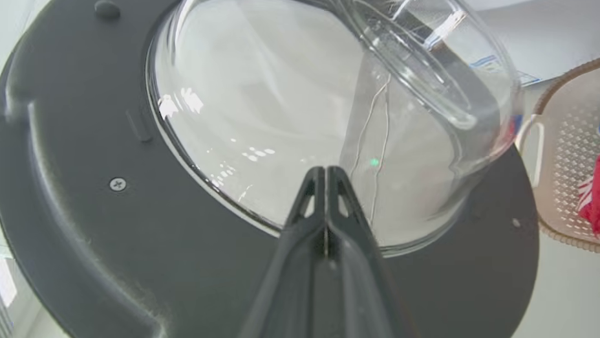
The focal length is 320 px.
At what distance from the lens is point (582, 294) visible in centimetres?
45.3

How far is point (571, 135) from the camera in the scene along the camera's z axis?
17.81 inches

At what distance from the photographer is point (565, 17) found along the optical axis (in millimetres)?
377

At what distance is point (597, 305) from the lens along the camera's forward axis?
0.433 m

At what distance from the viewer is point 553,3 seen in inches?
14.35

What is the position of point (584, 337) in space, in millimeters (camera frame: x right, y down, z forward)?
(420, 251, 440)

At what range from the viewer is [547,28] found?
1.331ft

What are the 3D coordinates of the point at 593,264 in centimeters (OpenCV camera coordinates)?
(44.0, 14.4, 44.4)

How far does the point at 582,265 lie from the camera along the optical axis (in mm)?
459

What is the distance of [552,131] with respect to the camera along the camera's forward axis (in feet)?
1.525
